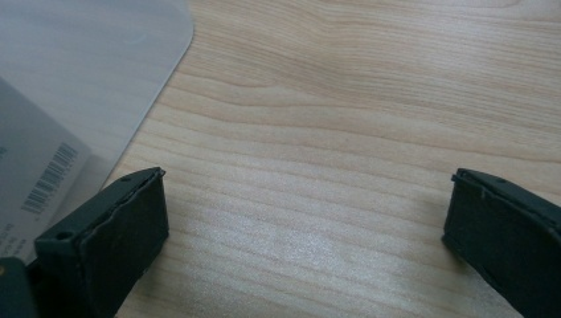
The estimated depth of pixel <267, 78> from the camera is 127mm.
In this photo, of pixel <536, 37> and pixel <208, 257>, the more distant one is pixel <536, 37>.
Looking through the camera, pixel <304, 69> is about 129mm away.
